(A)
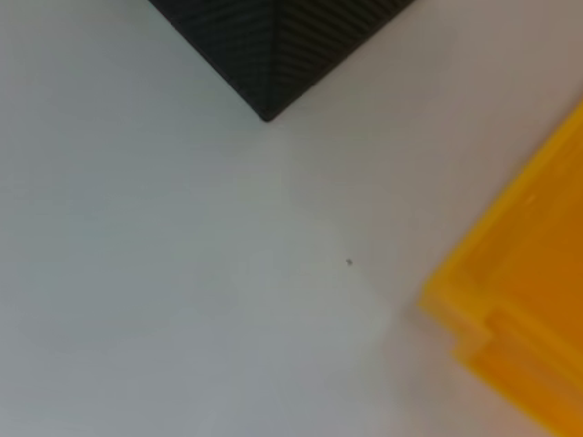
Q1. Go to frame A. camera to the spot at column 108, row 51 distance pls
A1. Approximately 24.7 cm.

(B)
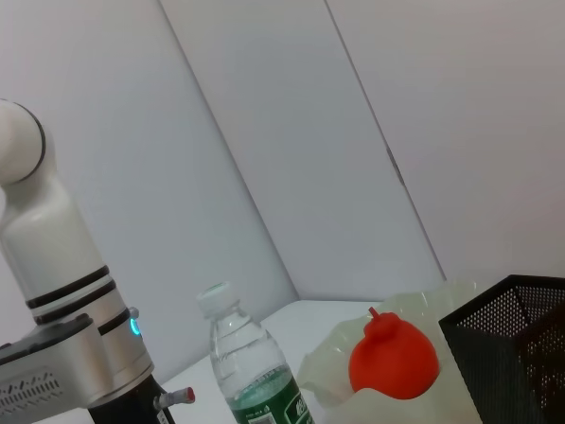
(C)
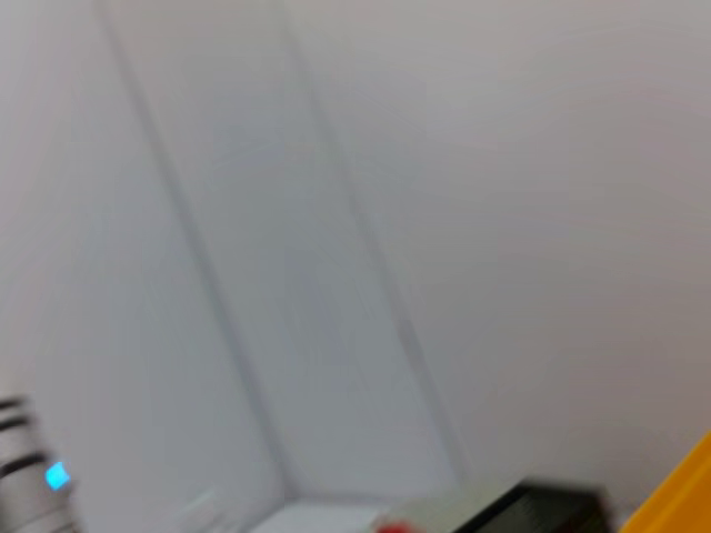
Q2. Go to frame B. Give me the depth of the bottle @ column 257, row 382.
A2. Approximately 46.7 cm.

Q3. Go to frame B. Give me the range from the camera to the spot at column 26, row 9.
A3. Approximately 88.4 cm.

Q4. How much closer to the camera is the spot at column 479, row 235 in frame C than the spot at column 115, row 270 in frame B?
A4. 30.9 cm.

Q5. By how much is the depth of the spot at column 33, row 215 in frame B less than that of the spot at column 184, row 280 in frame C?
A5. 62.1 cm.

